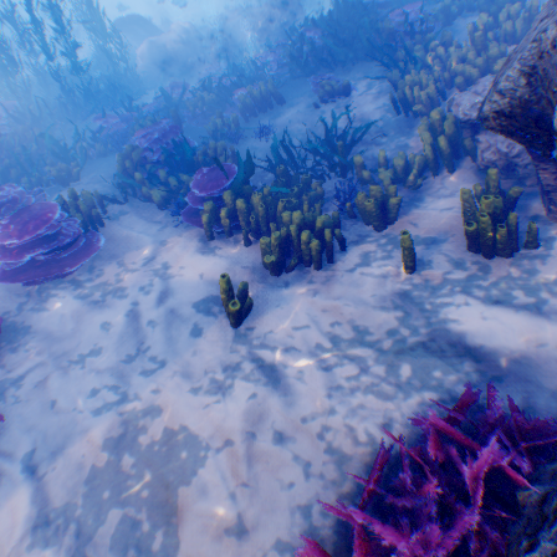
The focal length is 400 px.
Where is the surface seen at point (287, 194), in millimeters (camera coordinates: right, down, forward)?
(145, -1427, 6554)

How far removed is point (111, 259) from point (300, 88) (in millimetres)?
6864

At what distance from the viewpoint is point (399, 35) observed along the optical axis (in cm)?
865

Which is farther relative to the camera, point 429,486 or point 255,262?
point 255,262

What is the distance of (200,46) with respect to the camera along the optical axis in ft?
59.1

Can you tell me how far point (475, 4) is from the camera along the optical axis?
31.7ft

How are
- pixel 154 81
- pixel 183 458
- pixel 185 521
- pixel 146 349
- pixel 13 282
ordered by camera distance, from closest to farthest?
pixel 185 521, pixel 183 458, pixel 146 349, pixel 13 282, pixel 154 81

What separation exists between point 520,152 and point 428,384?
348cm

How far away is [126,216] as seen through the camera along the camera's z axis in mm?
7369

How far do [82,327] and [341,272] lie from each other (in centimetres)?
347

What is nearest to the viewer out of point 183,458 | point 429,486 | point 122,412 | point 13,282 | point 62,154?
point 429,486

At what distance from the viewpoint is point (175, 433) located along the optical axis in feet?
12.8

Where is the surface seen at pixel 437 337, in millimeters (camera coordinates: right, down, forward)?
(1594, 572, 4200)

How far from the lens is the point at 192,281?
5.58 metres

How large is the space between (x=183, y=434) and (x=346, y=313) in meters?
2.15

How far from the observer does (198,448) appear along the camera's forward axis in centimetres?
377

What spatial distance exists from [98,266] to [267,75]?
27.9 ft

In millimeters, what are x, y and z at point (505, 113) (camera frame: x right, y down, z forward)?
(1929, -1416, 3345)

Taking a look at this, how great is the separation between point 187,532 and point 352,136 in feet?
23.6

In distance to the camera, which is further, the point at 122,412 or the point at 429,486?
the point at 122,412

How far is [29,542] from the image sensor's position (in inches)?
136

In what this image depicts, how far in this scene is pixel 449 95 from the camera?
7.47m

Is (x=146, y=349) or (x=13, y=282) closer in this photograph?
(x=146, y=349)
